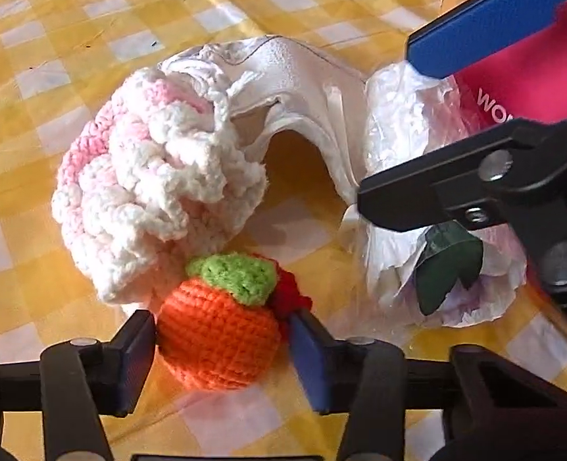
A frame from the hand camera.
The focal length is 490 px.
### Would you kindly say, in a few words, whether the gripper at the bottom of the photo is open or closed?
Open

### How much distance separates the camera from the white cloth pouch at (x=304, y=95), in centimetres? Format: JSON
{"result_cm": 18.1}

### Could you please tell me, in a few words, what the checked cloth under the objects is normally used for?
Covering a table

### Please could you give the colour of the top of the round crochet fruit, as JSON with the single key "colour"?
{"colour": "green"}

